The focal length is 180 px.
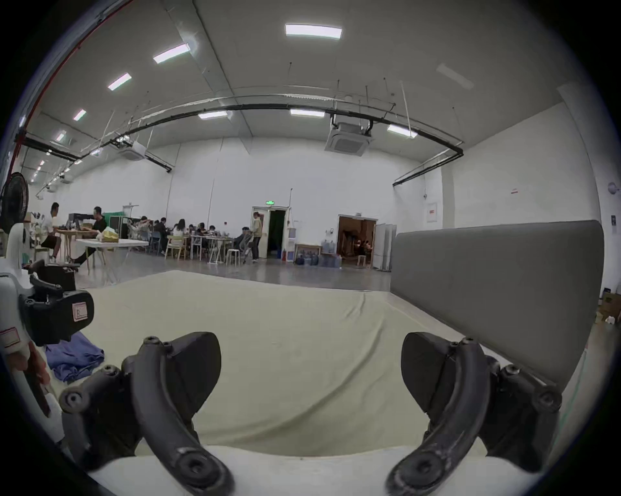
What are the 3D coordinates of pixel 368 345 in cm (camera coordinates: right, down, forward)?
(22.1, 37.0, 61.4)

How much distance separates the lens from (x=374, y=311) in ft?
3.252

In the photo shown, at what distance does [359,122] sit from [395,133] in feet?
5.708

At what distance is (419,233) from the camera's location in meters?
1.109

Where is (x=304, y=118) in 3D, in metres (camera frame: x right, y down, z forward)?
(-0.225, -4.798, 5.722)

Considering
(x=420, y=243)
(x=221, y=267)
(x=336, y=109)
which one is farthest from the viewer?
(x=221, y=267)

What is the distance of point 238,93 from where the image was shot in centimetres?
398.5

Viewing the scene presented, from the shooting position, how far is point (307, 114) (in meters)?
5.232

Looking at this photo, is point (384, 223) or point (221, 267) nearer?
point (221, 267)

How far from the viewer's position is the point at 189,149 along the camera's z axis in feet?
22.431

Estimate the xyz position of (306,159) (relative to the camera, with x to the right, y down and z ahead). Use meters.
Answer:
(-0.189, -3.756, 7.227)

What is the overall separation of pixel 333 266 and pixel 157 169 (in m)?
9.919

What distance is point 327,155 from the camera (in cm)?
726.8

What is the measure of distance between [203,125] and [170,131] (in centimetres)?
182.1

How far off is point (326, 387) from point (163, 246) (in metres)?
6.423

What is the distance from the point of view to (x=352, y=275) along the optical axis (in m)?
5.538

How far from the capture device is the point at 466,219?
5579 millimetres

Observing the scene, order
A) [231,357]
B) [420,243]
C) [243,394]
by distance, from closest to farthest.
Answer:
1. [243,394]
2. [231,357]
3. [420,243]

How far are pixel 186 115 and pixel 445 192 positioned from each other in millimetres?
9415

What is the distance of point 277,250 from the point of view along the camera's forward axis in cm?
771.6

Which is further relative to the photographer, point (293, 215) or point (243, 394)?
point (293, 215)

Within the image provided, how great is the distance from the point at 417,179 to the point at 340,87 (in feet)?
19.192
